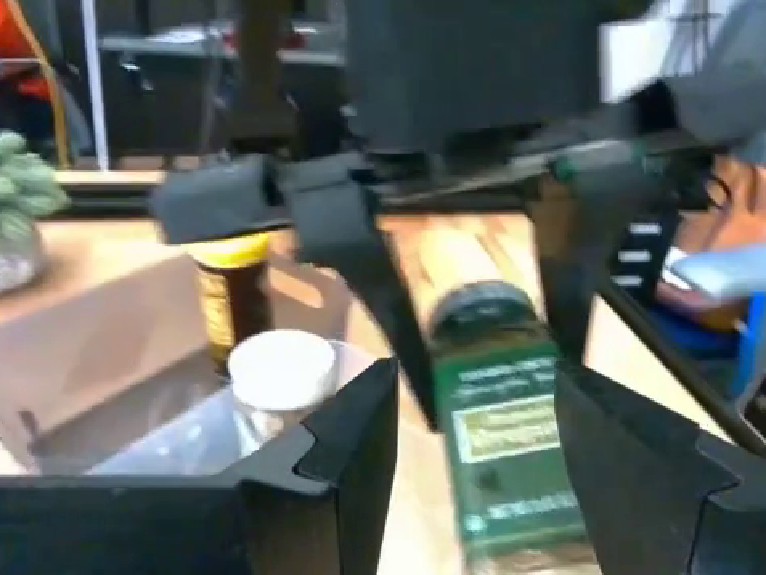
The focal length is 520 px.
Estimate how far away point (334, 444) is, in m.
0.07
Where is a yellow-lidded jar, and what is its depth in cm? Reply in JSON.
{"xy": [232, 257], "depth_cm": 32.0}
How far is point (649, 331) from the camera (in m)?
0.47
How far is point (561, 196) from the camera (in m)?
0.16
